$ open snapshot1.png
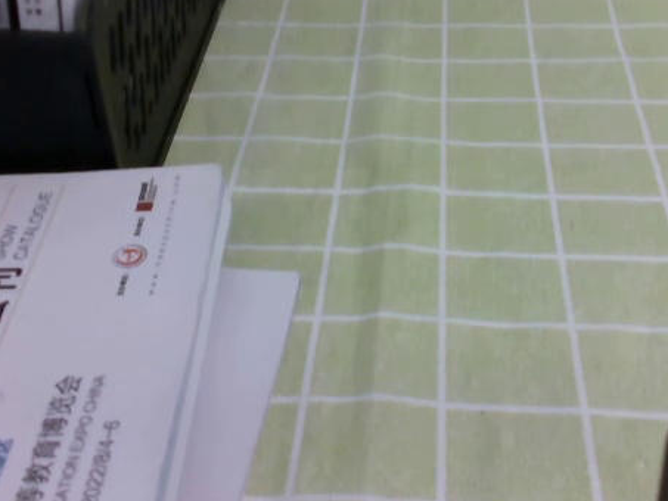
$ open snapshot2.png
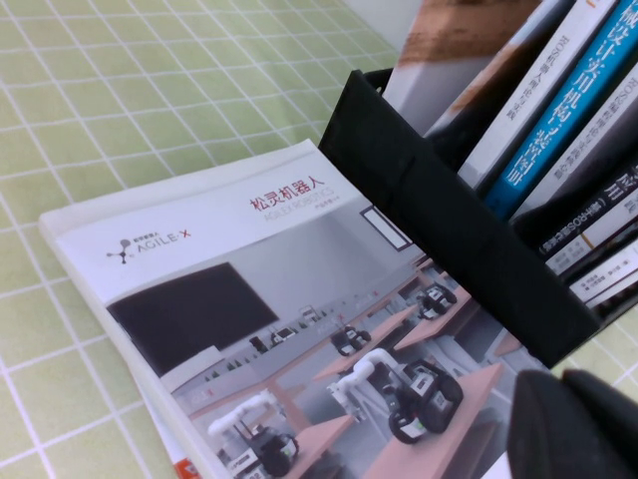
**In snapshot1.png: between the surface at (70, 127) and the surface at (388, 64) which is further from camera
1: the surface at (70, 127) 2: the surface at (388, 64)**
2

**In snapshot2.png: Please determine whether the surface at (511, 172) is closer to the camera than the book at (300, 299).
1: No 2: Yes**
1

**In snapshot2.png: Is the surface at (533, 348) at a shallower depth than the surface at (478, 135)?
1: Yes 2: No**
1

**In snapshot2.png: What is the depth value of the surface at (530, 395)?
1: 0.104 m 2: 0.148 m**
1

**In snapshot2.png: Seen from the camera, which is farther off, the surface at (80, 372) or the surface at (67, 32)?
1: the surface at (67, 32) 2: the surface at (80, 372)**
1

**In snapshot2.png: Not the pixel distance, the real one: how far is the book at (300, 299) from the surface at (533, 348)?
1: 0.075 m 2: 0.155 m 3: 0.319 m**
2

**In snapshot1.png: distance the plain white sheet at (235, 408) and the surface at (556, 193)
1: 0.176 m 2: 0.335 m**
1

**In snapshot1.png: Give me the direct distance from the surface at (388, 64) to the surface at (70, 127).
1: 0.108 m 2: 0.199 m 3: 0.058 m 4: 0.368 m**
2

